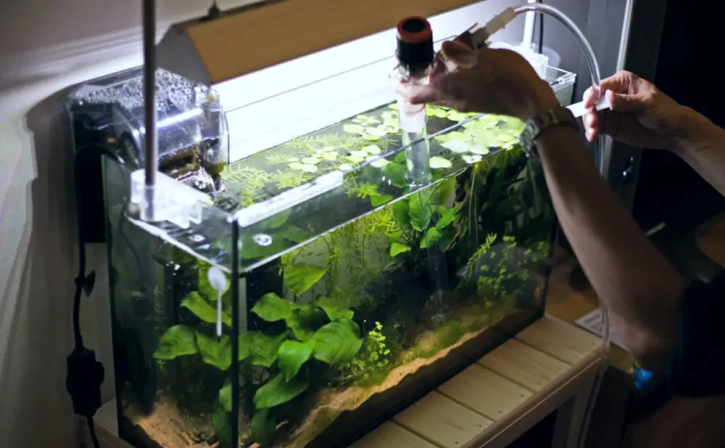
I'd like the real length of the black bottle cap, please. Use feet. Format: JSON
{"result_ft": 0.2}

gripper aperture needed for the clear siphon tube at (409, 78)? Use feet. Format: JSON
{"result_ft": 0.1}

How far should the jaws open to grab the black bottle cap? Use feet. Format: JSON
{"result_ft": 0.1}

